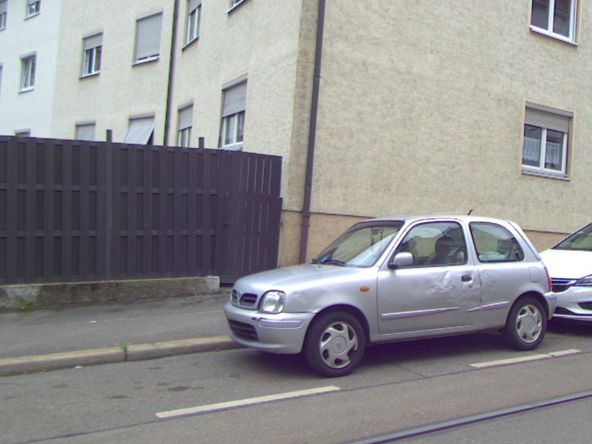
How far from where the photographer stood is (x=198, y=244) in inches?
345

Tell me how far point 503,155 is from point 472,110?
1.14 meters

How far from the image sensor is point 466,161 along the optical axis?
426 inches

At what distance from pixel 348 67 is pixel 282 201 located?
242cm

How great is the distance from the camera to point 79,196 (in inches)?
316

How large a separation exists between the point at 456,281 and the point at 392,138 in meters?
4.75

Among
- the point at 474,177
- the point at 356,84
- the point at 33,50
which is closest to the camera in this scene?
the point at 356,84

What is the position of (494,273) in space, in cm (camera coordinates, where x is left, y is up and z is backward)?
(-206, -52, -598)

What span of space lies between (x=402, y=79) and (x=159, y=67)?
8609mm

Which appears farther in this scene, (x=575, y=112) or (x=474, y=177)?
(x=575, y=112)

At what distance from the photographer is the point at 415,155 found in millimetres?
10271

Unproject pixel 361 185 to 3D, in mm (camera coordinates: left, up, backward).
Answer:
(-1101, 588, -9795)

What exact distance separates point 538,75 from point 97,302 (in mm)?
9201

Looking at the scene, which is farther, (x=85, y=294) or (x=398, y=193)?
(x=398, y=193)

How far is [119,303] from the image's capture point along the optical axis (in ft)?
25.4

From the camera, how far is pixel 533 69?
11.5 meters

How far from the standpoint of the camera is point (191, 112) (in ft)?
45.5

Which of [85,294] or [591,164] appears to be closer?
[85,294]

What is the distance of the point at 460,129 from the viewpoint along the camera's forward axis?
10.7 metres

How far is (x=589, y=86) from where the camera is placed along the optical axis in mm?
12275

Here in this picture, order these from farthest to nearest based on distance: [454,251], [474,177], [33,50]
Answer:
[33,50] > [474,177] > [454,251]

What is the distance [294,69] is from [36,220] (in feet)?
13.8

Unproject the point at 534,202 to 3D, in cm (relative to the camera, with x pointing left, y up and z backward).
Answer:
(-489, 38, -1169)
